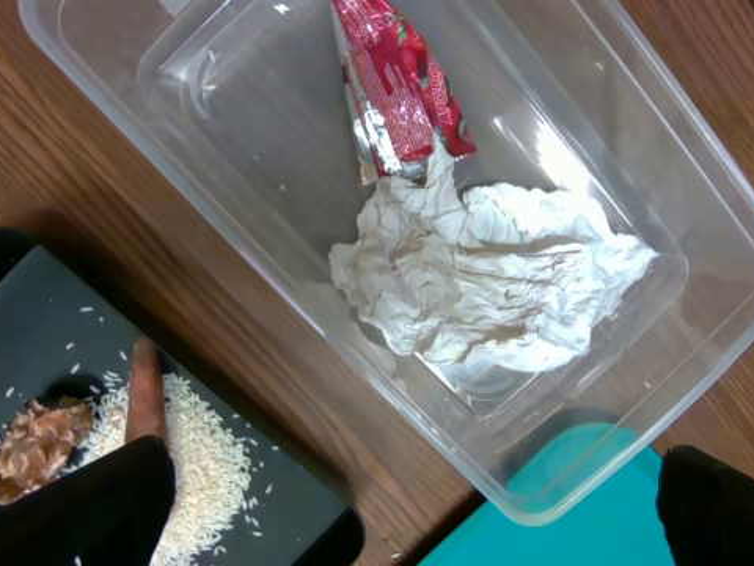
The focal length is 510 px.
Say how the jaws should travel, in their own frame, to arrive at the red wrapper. Left: 8 mm, then up: 37 mm, then forward: 215 mm.
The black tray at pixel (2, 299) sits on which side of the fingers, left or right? Left.
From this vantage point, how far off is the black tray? About 290 mm.
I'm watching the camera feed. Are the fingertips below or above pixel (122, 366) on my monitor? Below.
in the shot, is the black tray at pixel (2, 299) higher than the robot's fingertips Yes.
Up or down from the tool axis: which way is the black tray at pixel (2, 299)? Down.
